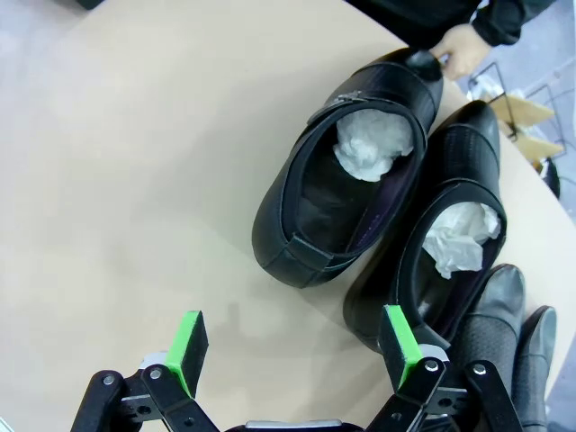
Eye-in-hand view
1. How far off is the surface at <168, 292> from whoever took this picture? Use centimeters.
~24 cm.
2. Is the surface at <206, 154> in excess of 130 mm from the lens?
Yes.
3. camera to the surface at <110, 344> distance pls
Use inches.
~9 in.
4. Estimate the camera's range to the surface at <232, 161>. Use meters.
~0.27 m.
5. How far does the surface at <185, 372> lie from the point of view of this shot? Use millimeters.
~104 mm.
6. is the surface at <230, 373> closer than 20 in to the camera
Yes.
